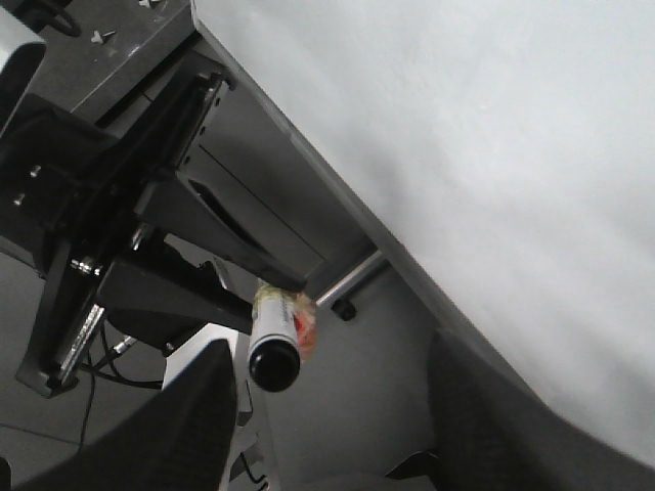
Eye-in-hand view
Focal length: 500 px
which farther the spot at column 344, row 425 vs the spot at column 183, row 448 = spot at column 344, row 425
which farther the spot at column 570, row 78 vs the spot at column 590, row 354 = spot at column 590, row 354
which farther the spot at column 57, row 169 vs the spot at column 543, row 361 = spot at column 543, row 361
